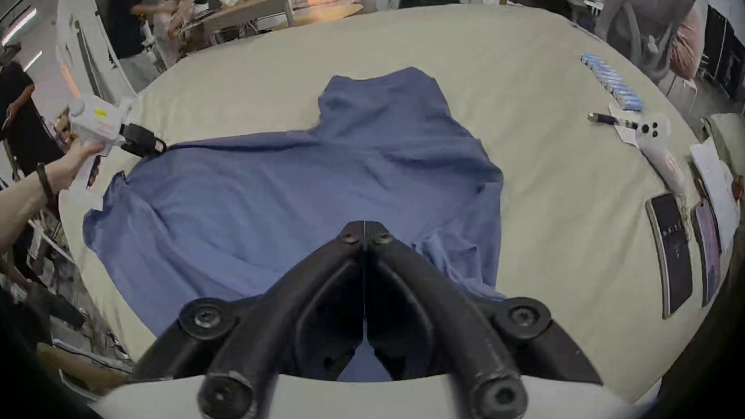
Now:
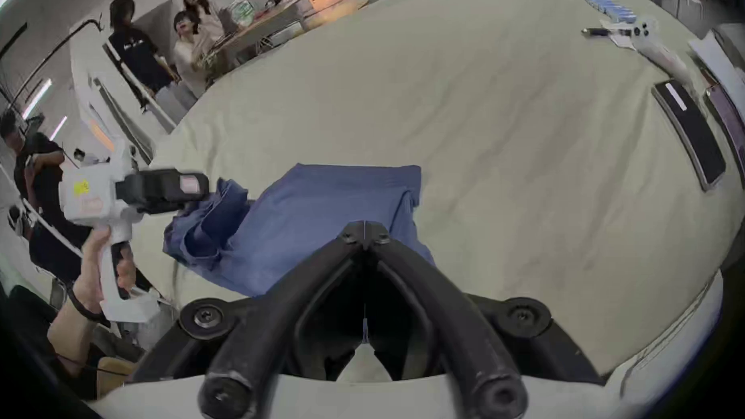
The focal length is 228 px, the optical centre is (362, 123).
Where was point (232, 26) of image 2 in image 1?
[216, 2]
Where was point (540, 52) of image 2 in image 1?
[542, 132]
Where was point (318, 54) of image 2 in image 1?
[291, 59]
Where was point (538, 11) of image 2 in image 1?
[545, 74]
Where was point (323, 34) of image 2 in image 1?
[305, 36]
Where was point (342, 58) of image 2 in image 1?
[315, 74]
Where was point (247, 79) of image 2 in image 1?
[215, 65]
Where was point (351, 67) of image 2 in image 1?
[321, 88]
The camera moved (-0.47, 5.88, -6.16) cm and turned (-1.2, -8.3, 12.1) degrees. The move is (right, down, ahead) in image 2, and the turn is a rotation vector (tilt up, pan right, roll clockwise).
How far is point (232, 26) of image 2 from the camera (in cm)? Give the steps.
Same point in image 1: (216, 2)
Lens distortion: too large to triangulate
Depth by eye ~ 142.7 cm
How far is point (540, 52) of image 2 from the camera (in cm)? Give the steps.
Same point in image 1: (542, 132)
Lens distortion: too large to triangulate
Depth by eye ~ 25.6 cm
